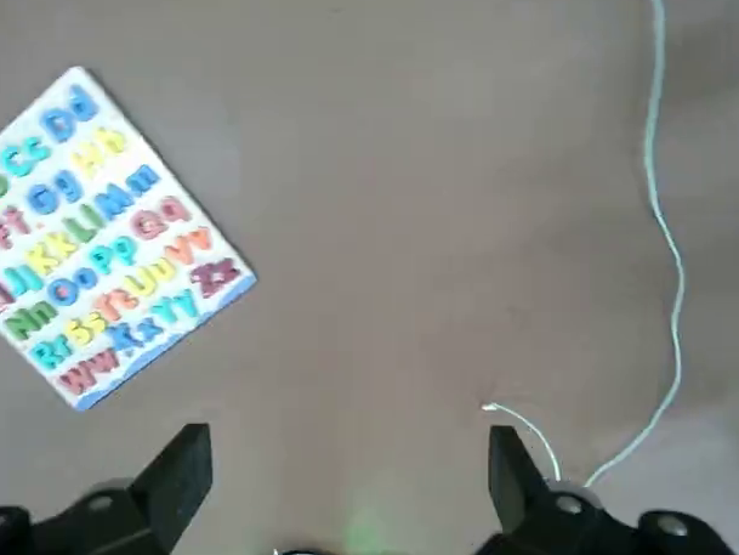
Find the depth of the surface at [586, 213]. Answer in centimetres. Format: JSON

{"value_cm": 54.7}

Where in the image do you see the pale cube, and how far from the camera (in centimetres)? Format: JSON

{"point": null, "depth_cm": null}

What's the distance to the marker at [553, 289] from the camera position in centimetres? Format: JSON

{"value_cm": null}

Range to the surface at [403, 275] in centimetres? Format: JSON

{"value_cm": 56.7}

